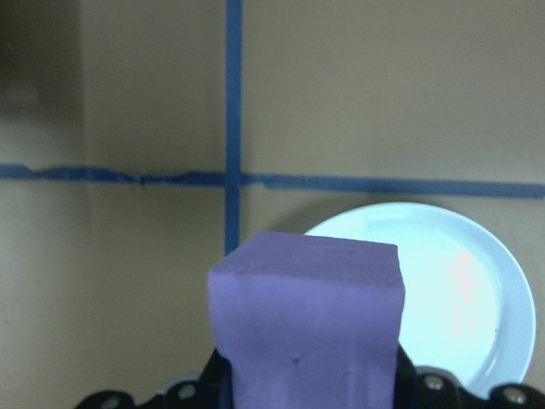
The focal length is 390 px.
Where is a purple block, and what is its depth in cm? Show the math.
Location: (307, 307)
Endpoints: (211, 320), (399, 320)
Apparent span = 399 - 211 = 188 px
Real span: about 5.7 cm
Depth = focal length * real span / apparent span = 390 * 5.7 / 188 = 11.8 cm
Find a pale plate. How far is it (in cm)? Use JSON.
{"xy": [468, 323], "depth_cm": 26.6}
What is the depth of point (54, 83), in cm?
24.5
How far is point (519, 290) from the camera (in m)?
0.255
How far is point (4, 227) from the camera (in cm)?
26.4
